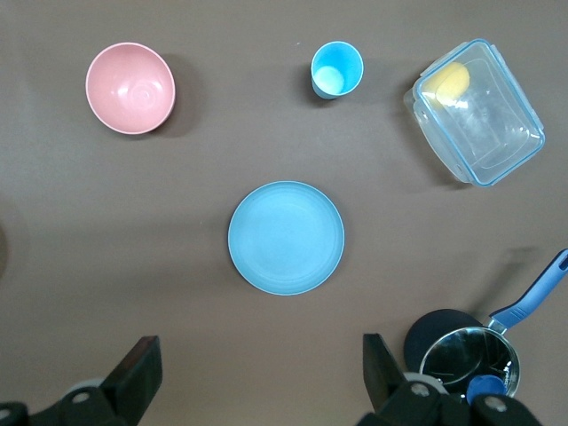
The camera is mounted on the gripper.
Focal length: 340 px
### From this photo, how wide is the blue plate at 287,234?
The true width of the blue plate at 287,234 is 20.2 centimeters.

